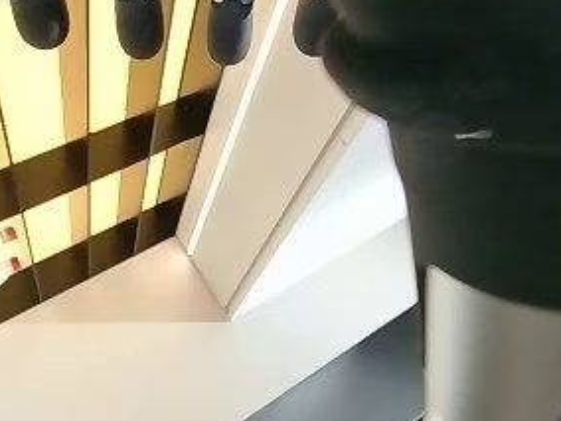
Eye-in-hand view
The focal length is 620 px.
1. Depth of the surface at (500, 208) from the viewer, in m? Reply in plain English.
The depth of the surface at (500, 208) is 0.066 m.
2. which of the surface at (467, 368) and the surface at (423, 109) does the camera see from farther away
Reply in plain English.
Seen from the camera, of the surface at (467, 368) and the surface at (423, 109) the further one is the surface at (467, 368).
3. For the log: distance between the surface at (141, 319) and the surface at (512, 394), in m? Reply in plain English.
The direct distance between the surface at (141, 319) and the surface at (512, 394) works out to 1.492 m.
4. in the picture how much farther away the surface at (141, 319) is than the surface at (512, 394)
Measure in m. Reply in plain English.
Along the optical axis, the surface at (141, 319) is offset behind the surface at (512, 394) by 1.422 m.
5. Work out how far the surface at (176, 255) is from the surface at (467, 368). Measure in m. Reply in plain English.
From the surface at (176, 255) to the surface at (467, 368) it is 1.567 m.
